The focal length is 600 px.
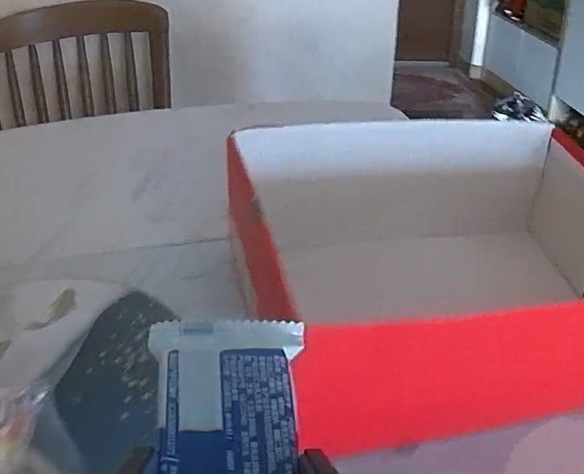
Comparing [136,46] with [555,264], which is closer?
[555,264]

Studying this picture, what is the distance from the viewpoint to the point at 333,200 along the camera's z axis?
1.553 ft

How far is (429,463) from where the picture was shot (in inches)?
12.93

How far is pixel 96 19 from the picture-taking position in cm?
117.8

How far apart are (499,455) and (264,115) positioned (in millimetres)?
502

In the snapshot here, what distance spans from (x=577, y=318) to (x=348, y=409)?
0.440 ft

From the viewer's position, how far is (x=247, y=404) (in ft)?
0.505

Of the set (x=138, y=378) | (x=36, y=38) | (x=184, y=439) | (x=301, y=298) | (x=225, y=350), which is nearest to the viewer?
(x=184, y=439)

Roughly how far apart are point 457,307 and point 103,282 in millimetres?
274

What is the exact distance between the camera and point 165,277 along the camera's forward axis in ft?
1.510

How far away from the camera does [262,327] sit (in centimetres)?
17.5

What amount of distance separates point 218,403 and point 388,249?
14.14 inches

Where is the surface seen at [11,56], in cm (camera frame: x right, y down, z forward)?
(-60.5, -42.0, 118.3)

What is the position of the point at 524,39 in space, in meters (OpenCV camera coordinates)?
(1.156, -1.002, 2.709)

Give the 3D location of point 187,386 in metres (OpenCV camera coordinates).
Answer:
(-0.028, 0.040, 0.156)

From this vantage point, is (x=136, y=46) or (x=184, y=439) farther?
(x=136, y=46)

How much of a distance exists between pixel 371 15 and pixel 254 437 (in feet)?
4.578

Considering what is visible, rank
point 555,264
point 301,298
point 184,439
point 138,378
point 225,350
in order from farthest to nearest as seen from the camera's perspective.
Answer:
point 555,264 > point 301,298 > point 138,378 > point 225,350 > point 184,439

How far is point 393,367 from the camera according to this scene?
288mm

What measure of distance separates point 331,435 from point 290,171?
8.23 inches

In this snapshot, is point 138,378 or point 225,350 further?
point 138,378

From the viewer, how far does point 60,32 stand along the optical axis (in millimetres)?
1174

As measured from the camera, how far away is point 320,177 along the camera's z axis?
459 mm
